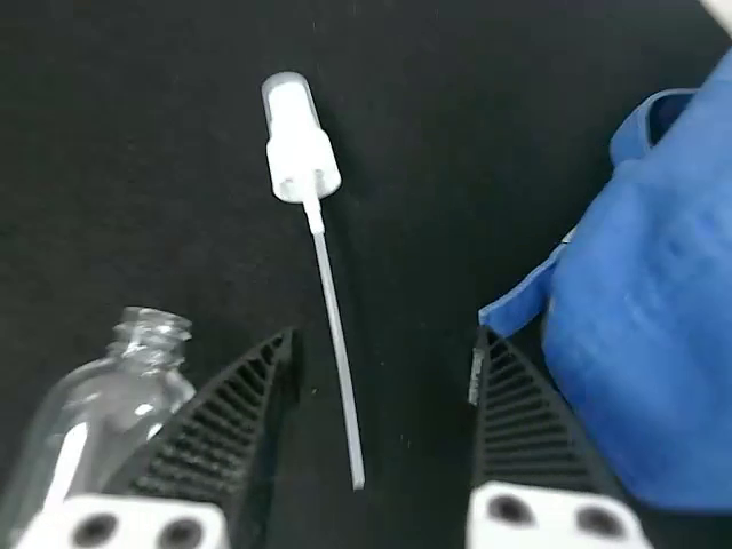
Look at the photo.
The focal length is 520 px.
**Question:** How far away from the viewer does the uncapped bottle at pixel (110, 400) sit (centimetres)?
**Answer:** About 16.1 cm.

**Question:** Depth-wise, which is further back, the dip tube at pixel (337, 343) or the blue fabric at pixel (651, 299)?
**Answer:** The dip tube.

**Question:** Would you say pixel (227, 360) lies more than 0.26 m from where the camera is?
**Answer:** No.

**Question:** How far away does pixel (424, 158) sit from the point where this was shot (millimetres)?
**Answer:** About 205 mm.

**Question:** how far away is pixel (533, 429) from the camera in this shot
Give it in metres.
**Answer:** About 0.097 m.

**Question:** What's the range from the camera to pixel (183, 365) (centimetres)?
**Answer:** About 17.2 cm.

